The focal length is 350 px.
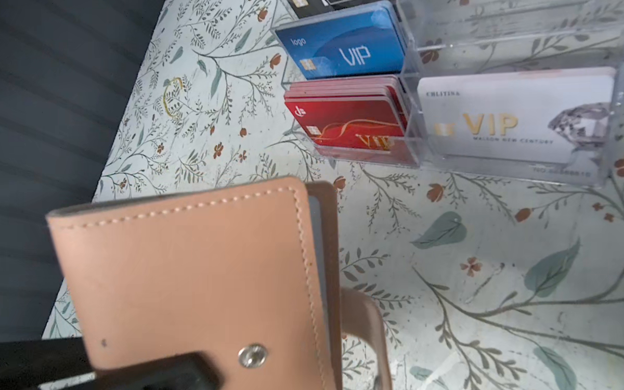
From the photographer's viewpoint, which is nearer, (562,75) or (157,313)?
(157,313)

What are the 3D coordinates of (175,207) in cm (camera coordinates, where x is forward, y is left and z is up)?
(9.6, 3.6, -0.4)

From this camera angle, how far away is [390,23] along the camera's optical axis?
190 mm

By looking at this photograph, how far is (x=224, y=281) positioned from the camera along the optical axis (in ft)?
0.34

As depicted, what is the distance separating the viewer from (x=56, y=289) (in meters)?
0.60

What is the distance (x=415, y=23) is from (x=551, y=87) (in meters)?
0.08

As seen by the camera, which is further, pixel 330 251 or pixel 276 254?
pixel 330 251

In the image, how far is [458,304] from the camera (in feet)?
0.62

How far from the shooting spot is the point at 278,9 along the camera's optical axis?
0.40 metres

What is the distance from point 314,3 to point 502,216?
6.76 inches

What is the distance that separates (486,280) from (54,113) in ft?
2.11

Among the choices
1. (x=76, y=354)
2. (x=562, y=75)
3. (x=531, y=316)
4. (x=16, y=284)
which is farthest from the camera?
(x=16, y=284)

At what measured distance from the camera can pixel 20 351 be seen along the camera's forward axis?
0.12 m

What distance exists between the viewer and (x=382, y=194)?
243 millimetres

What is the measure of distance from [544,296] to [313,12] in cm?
21.5

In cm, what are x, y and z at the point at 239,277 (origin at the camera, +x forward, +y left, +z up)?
(10.3, 2.1, -2.3)

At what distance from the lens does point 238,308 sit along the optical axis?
10.5 centimetres

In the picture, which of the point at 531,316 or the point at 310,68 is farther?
the point at 310,68

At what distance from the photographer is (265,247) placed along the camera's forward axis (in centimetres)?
10.2

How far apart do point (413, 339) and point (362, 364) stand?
3.8 centimetres

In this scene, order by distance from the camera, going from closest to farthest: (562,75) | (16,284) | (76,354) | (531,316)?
(76,354) → (562,75) → (531,316) → (16,284)

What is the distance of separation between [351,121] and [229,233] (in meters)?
0.15

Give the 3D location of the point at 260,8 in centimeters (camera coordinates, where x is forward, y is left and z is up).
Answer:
(42.1, 5.6, 19.4)
